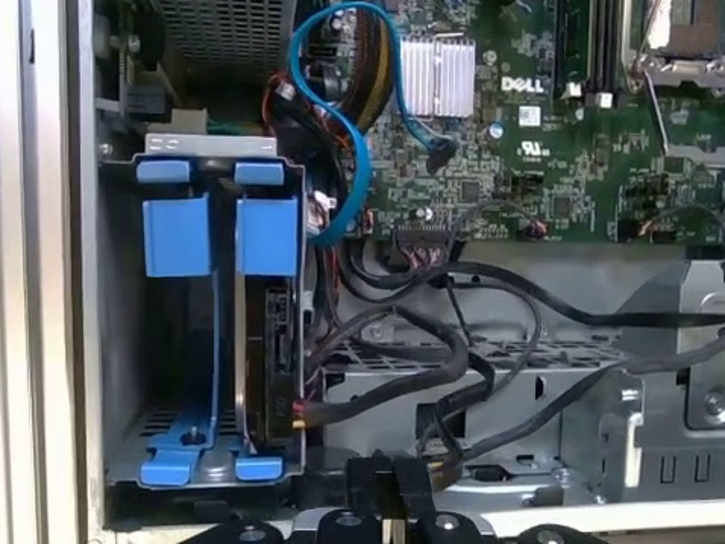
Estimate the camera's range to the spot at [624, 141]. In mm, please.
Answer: About 375 millimetres
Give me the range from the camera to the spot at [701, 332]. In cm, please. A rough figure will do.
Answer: About 30 centimetres
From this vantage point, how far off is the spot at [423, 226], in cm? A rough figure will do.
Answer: About 35 centimetres
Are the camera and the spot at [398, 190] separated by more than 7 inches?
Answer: Yes
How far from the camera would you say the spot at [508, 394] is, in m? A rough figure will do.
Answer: About 0.28 metres
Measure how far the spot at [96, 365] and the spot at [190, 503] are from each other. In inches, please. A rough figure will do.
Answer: About 2 inches
